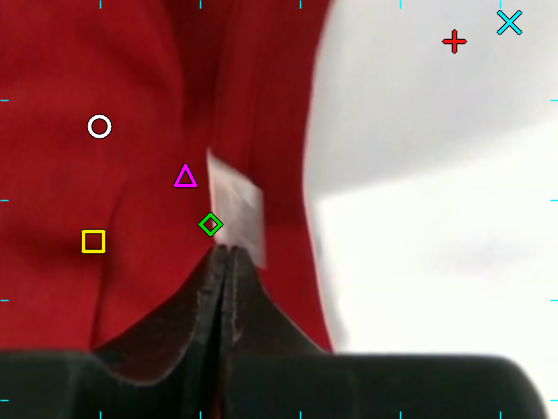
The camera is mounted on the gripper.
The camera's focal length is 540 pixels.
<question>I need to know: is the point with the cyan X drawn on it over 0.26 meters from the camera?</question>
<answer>No</answer>
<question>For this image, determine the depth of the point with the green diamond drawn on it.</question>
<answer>0.153 meters</answer>
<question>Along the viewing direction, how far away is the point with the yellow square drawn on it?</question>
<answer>0.148 meters</answer>
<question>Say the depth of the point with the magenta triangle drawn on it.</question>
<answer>0.145 meters</answer>
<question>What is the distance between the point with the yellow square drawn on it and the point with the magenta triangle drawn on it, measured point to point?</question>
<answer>0.032 meters</answer>
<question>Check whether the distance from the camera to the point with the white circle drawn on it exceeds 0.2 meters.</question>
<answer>No</answer>
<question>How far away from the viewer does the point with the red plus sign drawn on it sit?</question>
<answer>0.152 meters</answer>
